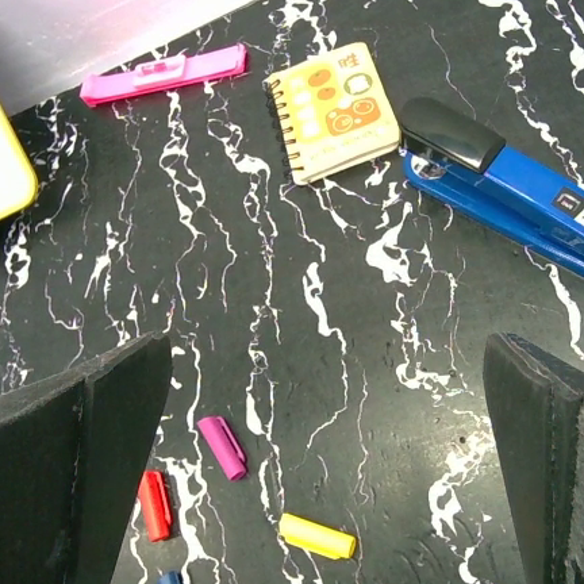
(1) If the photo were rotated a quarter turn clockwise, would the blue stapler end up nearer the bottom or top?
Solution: bottom
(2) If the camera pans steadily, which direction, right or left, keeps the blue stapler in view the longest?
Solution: right
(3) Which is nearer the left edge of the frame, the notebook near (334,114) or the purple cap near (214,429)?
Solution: the purple cap
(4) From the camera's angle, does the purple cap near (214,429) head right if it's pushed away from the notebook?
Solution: no
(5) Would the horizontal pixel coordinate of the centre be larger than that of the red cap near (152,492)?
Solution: yes
